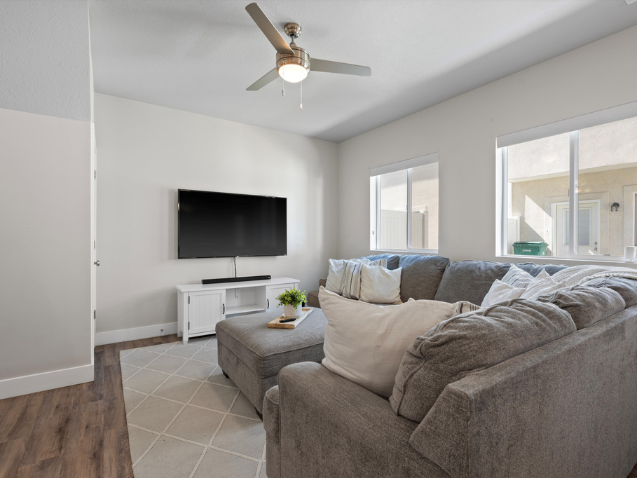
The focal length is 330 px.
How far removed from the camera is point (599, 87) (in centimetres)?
244

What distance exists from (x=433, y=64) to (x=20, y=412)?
13.0 ft

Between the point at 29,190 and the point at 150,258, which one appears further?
the point at 150,258

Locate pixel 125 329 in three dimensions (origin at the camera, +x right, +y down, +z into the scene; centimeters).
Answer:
(-209, 98, 373)

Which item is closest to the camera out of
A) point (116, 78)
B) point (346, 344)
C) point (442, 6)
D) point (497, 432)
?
point (497, 432)

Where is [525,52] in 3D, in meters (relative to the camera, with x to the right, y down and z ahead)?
(1.69, -1.52, 2.64)

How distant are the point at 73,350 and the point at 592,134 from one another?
4360 mm

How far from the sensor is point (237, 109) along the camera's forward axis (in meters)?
3.96

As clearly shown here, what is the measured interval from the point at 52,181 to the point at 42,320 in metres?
1.01

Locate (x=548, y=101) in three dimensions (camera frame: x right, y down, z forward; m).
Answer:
(1.96, -1.17, 2.75)

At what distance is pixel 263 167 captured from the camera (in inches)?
182

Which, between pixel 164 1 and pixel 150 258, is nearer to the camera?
pixel 164 1

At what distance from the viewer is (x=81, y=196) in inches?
103

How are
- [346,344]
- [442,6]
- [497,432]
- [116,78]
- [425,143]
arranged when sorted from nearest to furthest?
[497,432] → [346,344] → [442,6] → [116,78] → [425,143]

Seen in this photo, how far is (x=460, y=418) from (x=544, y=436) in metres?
0.39

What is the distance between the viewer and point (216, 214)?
4.17 meters

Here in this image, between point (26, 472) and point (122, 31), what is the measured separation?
2793 mm

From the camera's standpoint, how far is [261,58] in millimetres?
2845

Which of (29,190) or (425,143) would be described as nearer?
(29,190)

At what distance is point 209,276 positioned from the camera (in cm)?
422

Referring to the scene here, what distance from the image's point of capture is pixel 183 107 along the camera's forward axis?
12.9ft

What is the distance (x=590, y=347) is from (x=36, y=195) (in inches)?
130

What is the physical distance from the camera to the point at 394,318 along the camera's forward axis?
107 centimetres
